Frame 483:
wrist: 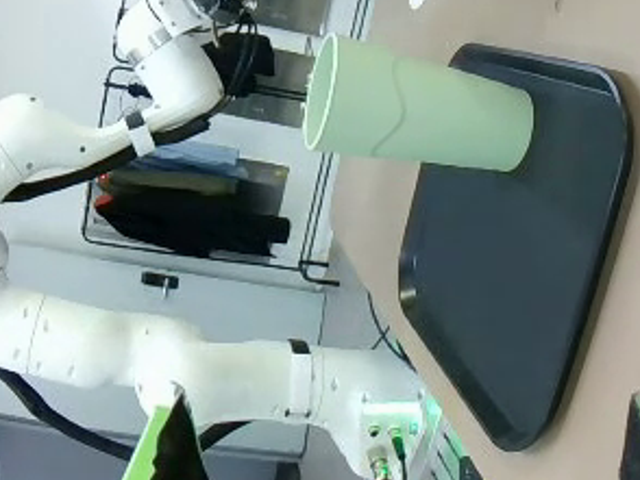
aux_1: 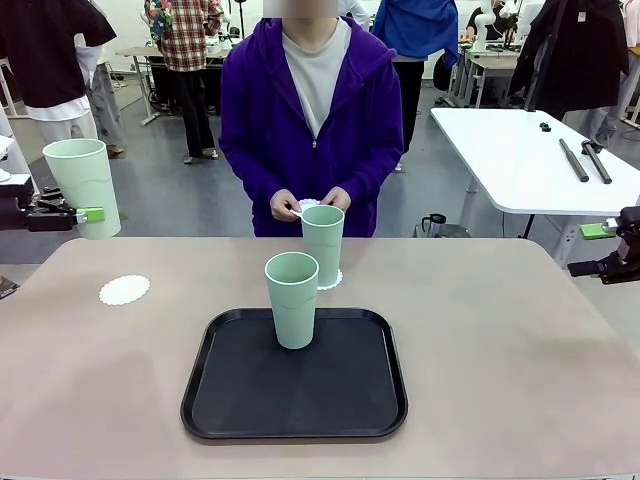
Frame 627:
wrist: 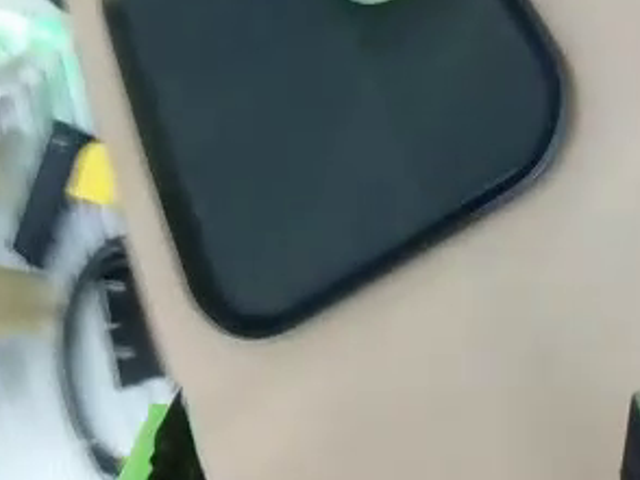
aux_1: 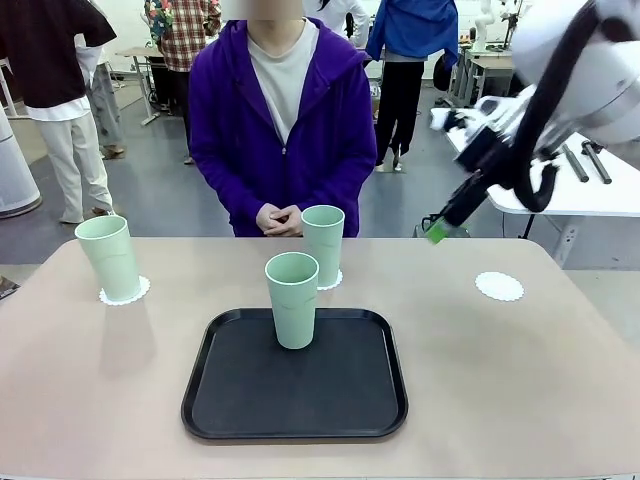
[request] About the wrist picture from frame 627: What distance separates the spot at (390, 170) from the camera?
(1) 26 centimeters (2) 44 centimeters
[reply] 2
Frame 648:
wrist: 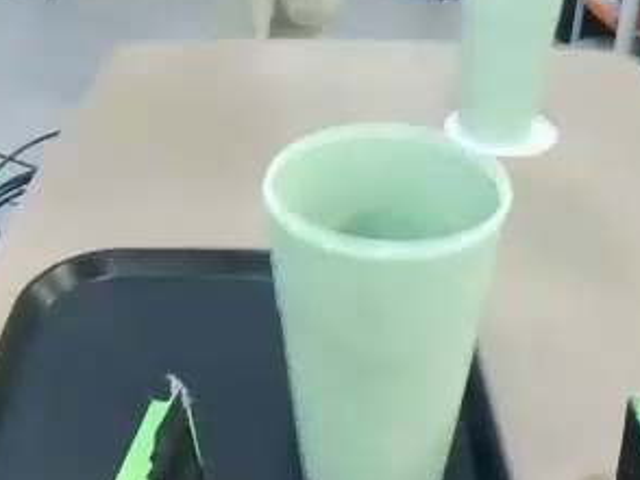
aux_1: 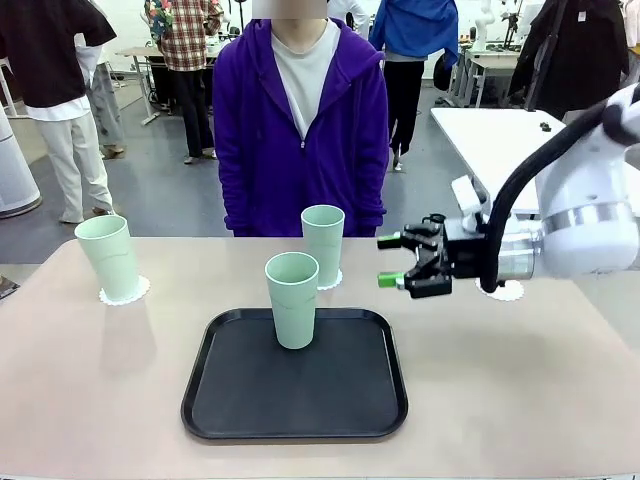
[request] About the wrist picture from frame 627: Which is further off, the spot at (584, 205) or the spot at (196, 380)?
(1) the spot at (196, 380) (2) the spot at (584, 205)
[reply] 1
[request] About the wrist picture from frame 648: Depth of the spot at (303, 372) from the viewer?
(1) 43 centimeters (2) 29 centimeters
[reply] 2
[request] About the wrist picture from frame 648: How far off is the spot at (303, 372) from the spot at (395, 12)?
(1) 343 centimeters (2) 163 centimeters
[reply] 1
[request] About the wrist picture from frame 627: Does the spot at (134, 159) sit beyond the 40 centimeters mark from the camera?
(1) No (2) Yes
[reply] 2
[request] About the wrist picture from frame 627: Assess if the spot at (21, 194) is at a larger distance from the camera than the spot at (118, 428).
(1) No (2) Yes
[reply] 2
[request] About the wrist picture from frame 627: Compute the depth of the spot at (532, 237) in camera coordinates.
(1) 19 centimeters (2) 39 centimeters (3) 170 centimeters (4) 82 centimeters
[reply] 2
